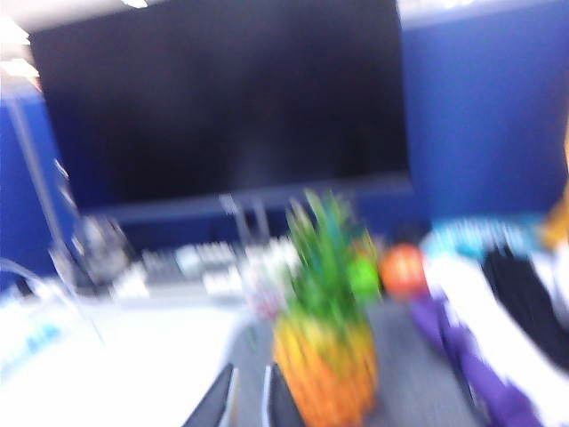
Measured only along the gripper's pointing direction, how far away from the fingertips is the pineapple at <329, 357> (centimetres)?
17.3 centimetres
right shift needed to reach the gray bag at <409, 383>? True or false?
True
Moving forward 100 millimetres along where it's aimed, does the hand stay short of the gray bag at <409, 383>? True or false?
True
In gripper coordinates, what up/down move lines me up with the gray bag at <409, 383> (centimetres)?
Down by 29.3 centimetres
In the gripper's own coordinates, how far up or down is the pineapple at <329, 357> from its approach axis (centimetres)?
Down by 21.0 centimetres
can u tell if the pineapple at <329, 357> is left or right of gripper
Right
